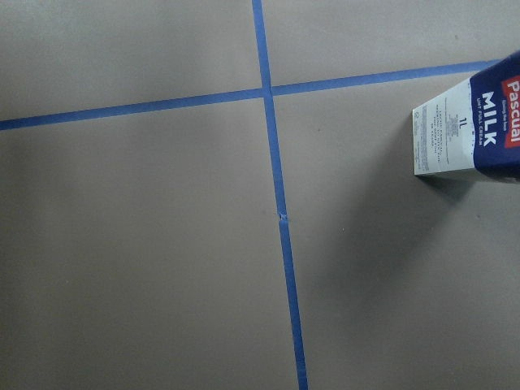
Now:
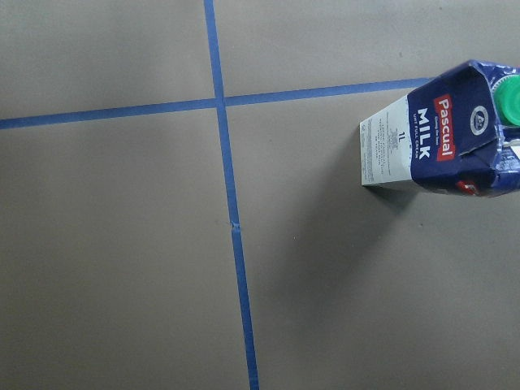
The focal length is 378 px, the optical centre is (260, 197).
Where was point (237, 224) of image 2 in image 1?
[285, 215]
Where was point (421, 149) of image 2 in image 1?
[486, 136]
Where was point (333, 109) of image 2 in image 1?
[384, 96]
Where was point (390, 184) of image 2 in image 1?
[448, 174]
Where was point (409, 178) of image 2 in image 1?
[471, 166]
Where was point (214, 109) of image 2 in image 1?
[261, 99]
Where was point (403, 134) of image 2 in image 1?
[464, 120]
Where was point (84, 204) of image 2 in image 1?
[135, 195]
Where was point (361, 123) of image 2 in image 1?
[414, 110]
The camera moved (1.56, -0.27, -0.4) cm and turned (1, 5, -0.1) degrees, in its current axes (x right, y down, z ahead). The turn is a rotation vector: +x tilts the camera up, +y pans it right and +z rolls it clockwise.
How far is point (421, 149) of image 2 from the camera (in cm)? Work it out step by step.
Same point in image 1: (486, 136)
Lens distortion: small
With the camera's turn undone = (486, 136) rotated by (-1, -5, 0.1) degrees = (443, 146)
Shift in x = 443 - 421 = 22 px
Pixels from centre = 443 - 260 = 183 px
Depth = (focal length · move right - pixels from centre · move ahead) / shift = (378 · 1.56 - 183 · (-0.4)) / 22 = (589.68 - (-73.2)) / 22 = 662.88 / 22 = 30.1 cm
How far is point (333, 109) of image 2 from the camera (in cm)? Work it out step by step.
Same point in image 1: (384, 96)
Lens distortion: small
With the camera's turn undone = (384, 96) rotated by (-1, -5, 0.1) degrees = (348, 106)
Shift in x = 348 - 333 = 15 px
Pixels from centre = 348 - 260 = 88 px
Depth = (focal length · move right - pixels from centre · move ahead) / shift = (378 · 1.56 - 88 · (-0.4)) / 15 = (589.68 - (-35.2)) / 15 = 624.88 / 15 = 41.7 cm
